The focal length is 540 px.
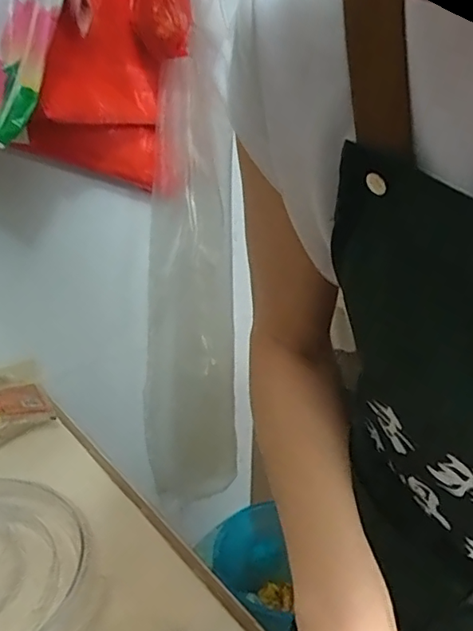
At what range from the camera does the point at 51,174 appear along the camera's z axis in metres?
0.734

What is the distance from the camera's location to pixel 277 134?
0.291m

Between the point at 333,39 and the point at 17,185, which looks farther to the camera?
the point at 17,185

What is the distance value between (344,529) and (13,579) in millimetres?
352

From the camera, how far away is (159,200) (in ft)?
2.642

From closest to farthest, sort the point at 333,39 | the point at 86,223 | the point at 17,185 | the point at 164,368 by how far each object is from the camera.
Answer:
the point at 333,39, the point at 17,185, the point at 86,223, the point at 164,368

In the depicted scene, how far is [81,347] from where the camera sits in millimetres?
898

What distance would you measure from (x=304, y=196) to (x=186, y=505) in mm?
899

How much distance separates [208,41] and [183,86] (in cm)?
8.0

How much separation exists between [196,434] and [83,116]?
1.950ft

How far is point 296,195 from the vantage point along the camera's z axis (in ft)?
1.020

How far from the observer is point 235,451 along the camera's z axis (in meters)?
1.097

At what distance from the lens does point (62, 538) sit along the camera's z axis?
54.6cm

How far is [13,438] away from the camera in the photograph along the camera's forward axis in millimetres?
718

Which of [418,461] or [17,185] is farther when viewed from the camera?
[17,185]

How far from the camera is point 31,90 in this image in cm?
57.0

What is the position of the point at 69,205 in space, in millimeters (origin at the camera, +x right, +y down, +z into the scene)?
(-242, -160, 781)

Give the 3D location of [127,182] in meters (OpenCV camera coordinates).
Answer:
(-0.160, -0.194, 0.786)

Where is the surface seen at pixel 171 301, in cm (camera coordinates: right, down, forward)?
(-10.6, -2.2, 87.2)

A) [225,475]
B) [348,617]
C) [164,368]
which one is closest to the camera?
[348,617]

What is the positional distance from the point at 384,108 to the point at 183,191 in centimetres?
59.7

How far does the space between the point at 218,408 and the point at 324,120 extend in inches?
31.52

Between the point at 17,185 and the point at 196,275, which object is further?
the point at 196,275
